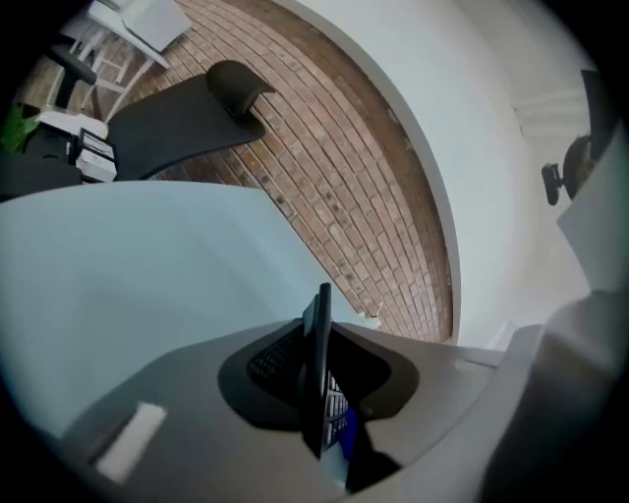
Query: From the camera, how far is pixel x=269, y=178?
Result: 57.1 centimeters
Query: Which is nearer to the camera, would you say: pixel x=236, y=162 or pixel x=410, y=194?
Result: pixel x=236, y=162
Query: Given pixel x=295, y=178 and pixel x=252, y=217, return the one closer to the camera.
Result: pixel x=252, y=217
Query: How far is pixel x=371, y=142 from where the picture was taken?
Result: 54.5 centimeters
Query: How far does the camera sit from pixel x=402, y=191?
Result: 62.9 centimeters
